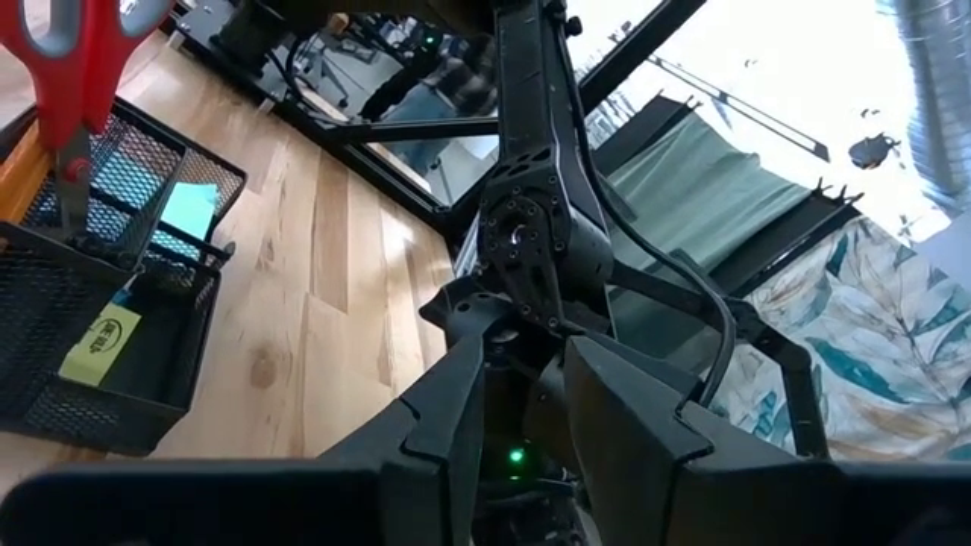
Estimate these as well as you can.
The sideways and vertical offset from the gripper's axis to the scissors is 16.4 centimetres to the left and 7.0 centimetres up.
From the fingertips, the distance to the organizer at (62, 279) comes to 16.5 centimetres.
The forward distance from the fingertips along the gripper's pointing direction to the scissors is 10.1 centimetres.
